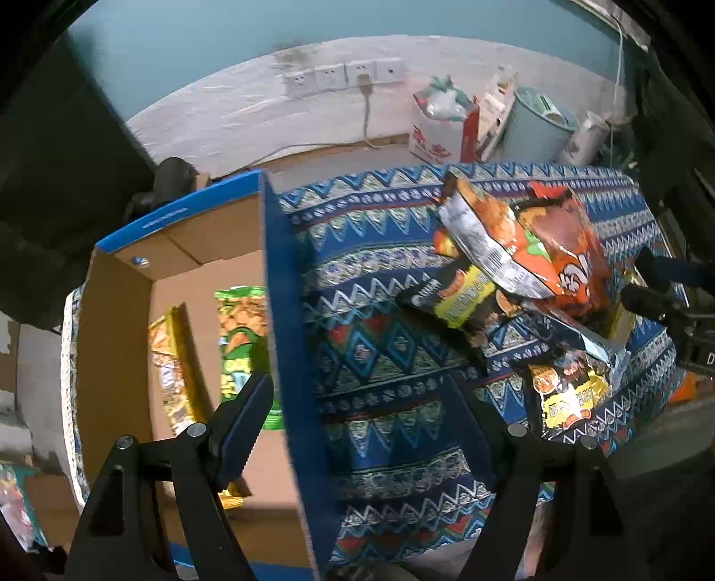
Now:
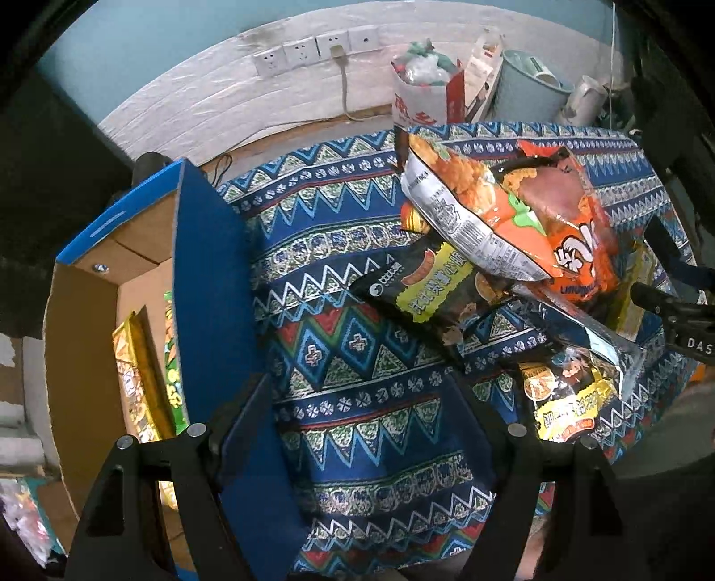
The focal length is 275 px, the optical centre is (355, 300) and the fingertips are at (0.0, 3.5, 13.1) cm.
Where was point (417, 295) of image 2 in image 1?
[451, 306]
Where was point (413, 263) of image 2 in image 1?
[447, 280]
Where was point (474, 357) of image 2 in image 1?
[492, 360]
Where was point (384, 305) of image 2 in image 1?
[422, 313]
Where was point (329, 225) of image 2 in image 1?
[375, 244]
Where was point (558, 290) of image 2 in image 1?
[559, 307]
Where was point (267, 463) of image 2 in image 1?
[308, 454]
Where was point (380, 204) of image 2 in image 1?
[416, 230]
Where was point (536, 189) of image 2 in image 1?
[544, 225]
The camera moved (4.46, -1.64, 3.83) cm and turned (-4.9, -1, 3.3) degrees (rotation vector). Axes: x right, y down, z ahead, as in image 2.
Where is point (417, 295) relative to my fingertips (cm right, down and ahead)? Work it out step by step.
Match in image 1: (451, 306)
Lens distortion: too large to triangulate
Depth by eye ≈ 19.0 cm
Right of the camera = (x - centre x) × depth / focal length = (417 - 355) × 19.0 / 275 = 4.3 cm
Down from the camera = (y - centre y) × depth / focal length = (295 - 300) × 19.0 / 275 = -0.3 cm
Offset = (right, down, depth) - fingertips = (4.3, -0.3, 19.0) - (0.0, 3.5, 13.1) = (4.3, -3.8, 5.9) cm
Between the fingers? no
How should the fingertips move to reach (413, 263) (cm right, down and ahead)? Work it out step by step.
Match in image 1: (447, 280)
Lens distortion: too large to triangulate
Depth by eye ≈ 20.1 cm
Right of the camera = (x - centre x) × depth / focal length = (413 - 355) × 20.1 / 275 = 4.2 cm
Down from the camera = (y - centre y) × depth / focal length = (263 - 300) × 20.1 / 275 = -2.7 cm
Offset = (right, down, depth) - fingertips = (4.2, -2.7, 20.1) - (0.0, 3.5, 13.1) = (4.2, -6.2, 7.0) cm
Between the fingers? no
